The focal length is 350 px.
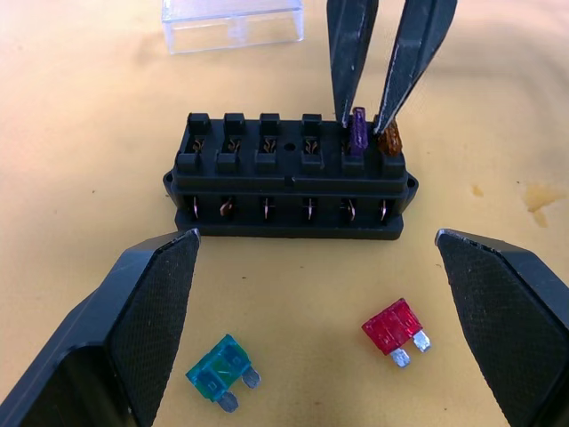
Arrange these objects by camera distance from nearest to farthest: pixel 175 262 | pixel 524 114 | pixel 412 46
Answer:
pixel 175 262 < pixel 412 46 < pixel 524 114

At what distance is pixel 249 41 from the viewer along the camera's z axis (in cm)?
24.8

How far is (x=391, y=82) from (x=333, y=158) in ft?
0.116

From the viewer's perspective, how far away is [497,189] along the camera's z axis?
6.46 inches

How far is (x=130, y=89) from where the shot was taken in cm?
22.2

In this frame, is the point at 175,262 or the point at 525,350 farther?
the point at 175,262

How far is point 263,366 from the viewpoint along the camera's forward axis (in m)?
0.122

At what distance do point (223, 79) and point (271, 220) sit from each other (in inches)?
4.69

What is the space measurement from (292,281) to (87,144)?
13.8 centimetres

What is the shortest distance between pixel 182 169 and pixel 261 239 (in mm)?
45

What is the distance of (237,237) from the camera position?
6.14 inches

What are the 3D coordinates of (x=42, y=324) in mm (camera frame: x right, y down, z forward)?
(-91, 43, 133)

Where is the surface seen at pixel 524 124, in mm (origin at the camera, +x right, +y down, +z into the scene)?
(132, -47, 190)

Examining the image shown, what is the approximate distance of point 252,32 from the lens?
25.0 cm

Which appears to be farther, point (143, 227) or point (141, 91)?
point (141, 91)

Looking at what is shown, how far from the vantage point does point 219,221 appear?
151mm

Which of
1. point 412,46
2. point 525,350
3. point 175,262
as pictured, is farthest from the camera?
point 412,46

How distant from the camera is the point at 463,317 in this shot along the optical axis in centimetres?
8.8

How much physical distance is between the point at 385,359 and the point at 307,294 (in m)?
0.036

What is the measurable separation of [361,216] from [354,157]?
27mm

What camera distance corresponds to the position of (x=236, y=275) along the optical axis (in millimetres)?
145

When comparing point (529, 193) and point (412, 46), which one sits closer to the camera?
point (412, 46)

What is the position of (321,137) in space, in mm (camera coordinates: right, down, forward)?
(16, -31, 150)
